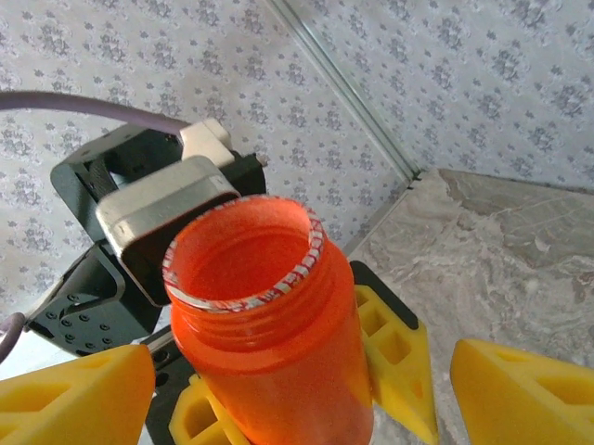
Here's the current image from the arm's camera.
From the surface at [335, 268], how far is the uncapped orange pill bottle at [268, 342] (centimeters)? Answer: 2.3 cm
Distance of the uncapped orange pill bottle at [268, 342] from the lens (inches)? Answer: 2.9 in
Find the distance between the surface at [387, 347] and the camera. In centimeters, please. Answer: 13.3 cm
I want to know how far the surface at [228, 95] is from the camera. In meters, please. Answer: 0.724 m
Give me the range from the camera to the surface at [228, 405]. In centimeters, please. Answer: 9.1 cm
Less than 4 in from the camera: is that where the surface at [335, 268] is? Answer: yes
